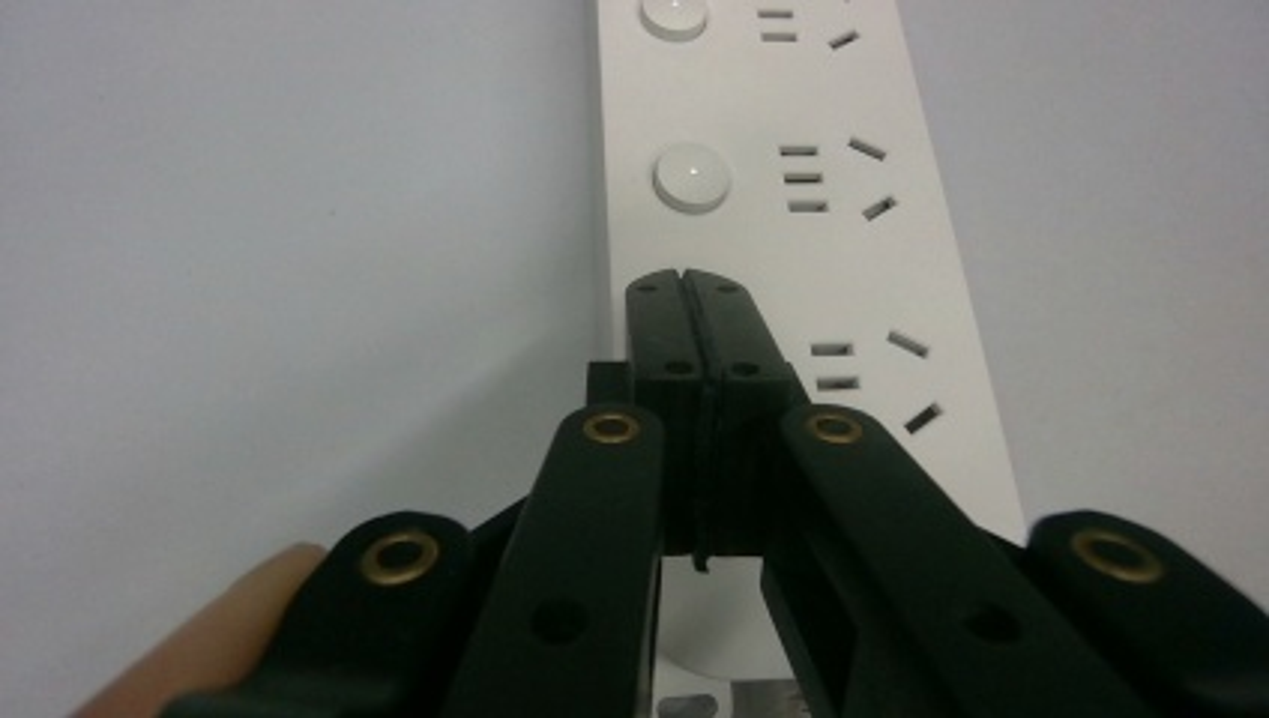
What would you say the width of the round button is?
To grasp the round button, the gripper must open about 1.6 cm.
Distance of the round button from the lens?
The depth of the round button is 12.6 cm.
